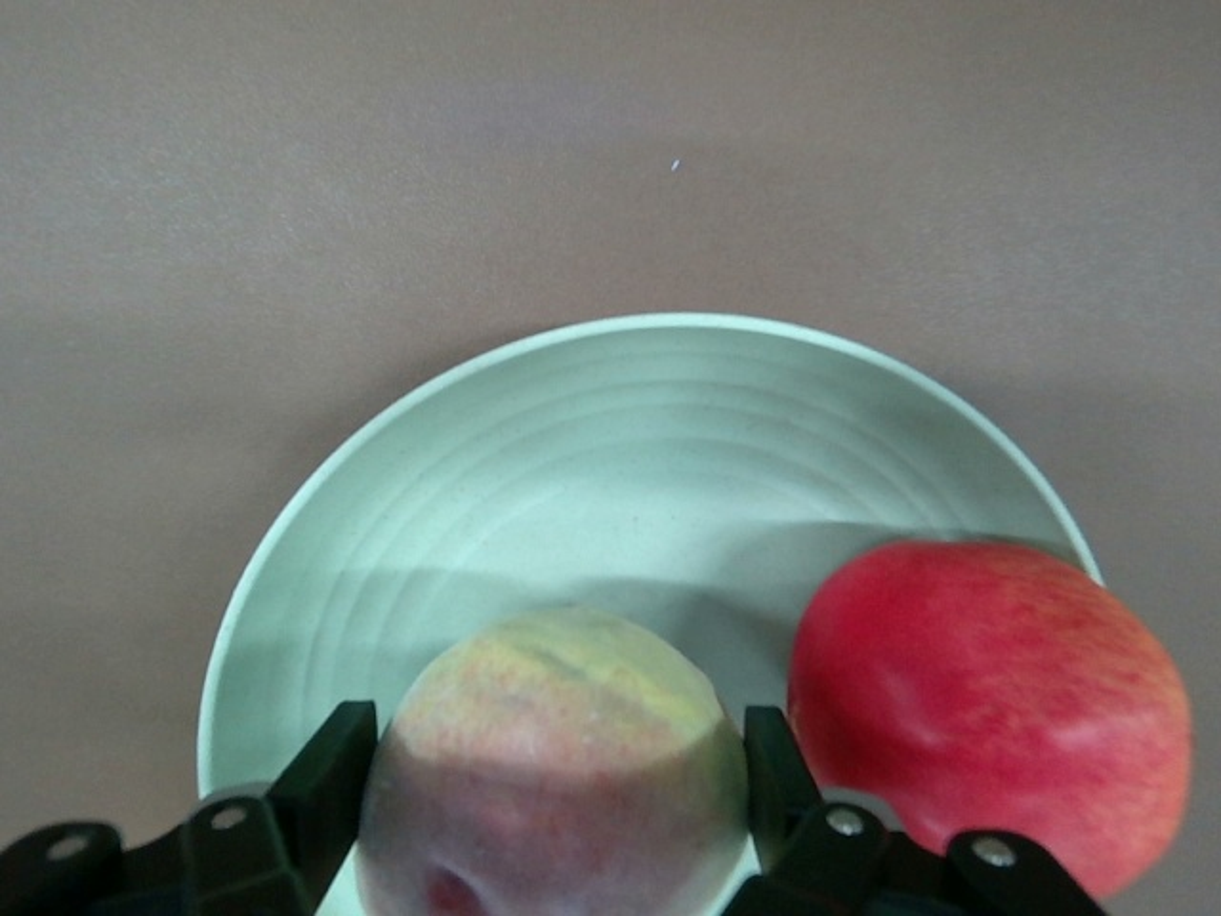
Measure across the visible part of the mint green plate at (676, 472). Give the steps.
True size ≈ 18.4 cm
Opposite edges: (240, 580), (1033, 466)
Size in the image = √((1033 − 240)² + (580 − 466)²) = 801 px
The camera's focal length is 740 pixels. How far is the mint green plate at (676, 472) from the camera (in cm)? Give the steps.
Depth = focal length × true size / size in the image = 740 × 18.4 / 801 = 17.0 cm
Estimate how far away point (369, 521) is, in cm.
17.7
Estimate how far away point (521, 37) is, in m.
0.171
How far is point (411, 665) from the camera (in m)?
0.194
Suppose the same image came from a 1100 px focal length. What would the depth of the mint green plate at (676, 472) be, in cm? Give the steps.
Depth = focal length × true size / size in the image = 1100 × 18.4 / 801 = 25.3 cm
